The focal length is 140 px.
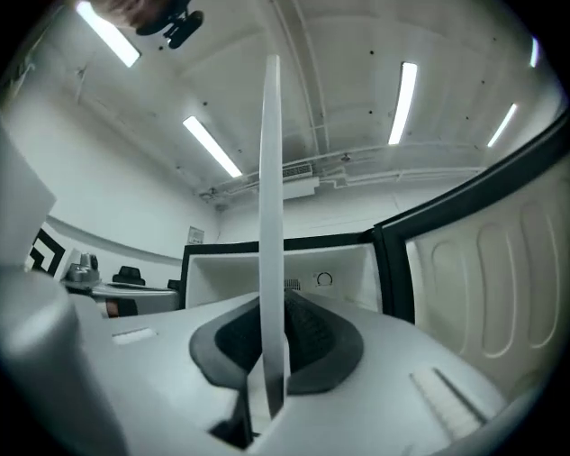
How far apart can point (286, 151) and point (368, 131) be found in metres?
1.67

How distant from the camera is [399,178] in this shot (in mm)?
2185

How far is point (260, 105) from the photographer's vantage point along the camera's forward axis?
1.59m

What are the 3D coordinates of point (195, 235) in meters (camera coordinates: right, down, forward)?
(-2.039, 0.178, 2.785)

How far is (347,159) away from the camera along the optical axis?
192.4cm

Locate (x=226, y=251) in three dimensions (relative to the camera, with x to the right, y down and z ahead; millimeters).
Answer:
(-118, 48, 259)

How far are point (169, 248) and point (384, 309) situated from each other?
3.09 meters

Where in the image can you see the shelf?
[271, 206]

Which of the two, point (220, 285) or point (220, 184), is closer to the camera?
point (220, 285)

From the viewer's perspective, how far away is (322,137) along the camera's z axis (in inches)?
83.79

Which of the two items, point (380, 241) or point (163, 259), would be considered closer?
point (380, 241)

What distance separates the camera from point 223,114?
1611 millimetres

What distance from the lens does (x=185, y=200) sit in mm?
2573

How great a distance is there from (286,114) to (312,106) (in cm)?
41.5

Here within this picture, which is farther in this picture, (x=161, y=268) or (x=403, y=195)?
(x=403, y=195)

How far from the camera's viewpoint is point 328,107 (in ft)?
5.62

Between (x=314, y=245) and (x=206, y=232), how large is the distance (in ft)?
11.48

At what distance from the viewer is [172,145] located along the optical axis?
6.027 feet
